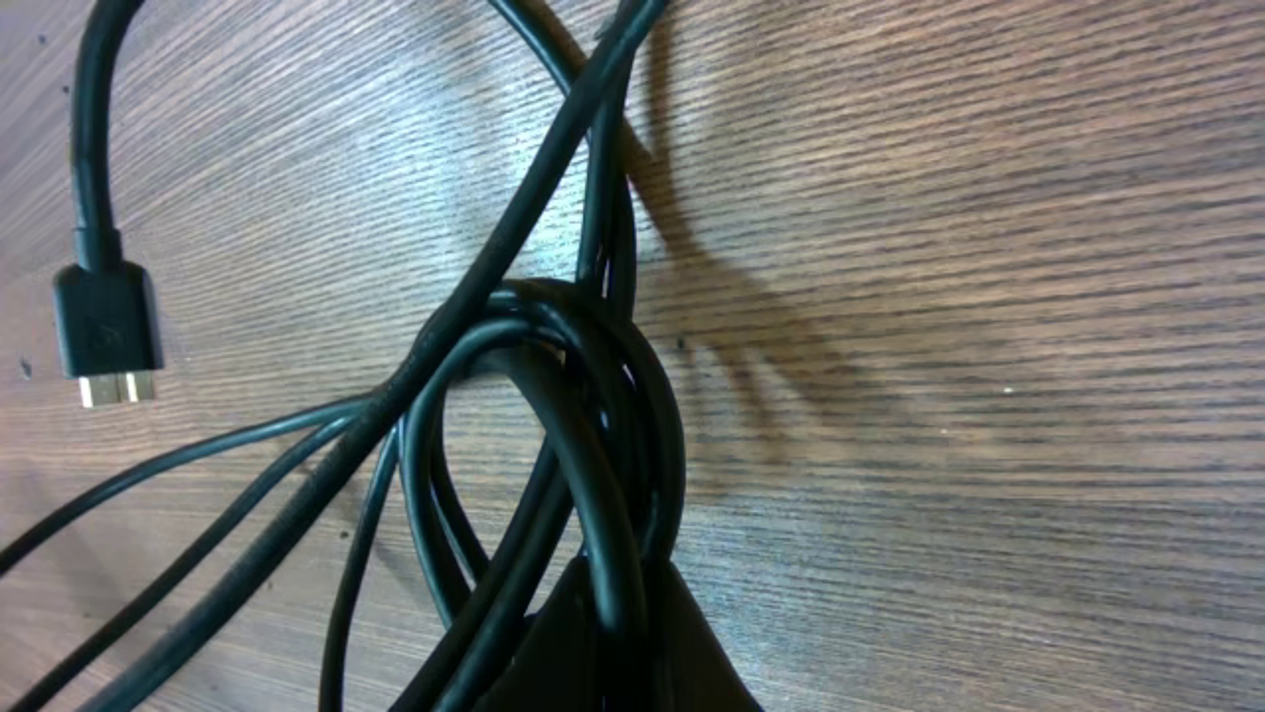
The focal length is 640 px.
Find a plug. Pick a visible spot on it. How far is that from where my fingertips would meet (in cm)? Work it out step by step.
Where the fingertips would meet: pixel (624, 590), depth: about 9.5 cm
Plug: pixel (107, 333), depth: about 14.6 cm
Forward = object depth - fingertip depth = 14.6 - 9.5 = 5.1 cm
Right of the fingertips: about -11.9 cm
Down from the fingertips: about -4.0 cm
Straight-line distance = sqrt(forward^2 + right^2 + down^2) = sqrt(5.1^2 + (-11.9)^2 + (-4.0)^2) = 13.6 cm
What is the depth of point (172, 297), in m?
0.240
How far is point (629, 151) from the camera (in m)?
0.135
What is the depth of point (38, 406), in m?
0.330
